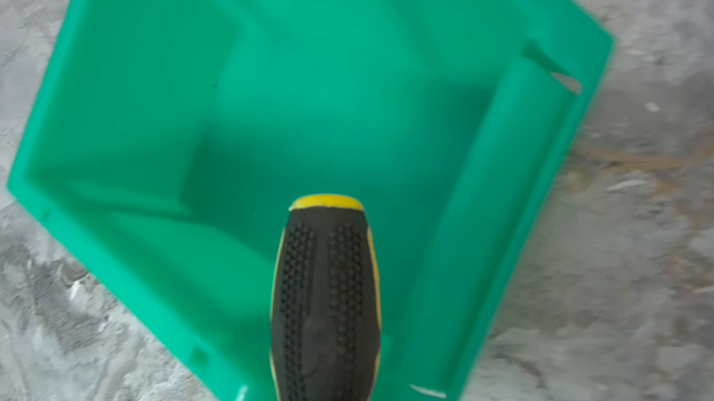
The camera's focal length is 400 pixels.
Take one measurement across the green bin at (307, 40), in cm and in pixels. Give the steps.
Real size: about 18.1 cm
Edges: (61, 28), (528, 232)
Apparent size = sqrt((528 - 61)^2 + (232 - 28)^2) = 510 px
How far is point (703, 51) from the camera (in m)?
0.12
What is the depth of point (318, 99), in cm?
18.6
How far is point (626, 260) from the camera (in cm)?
12.5
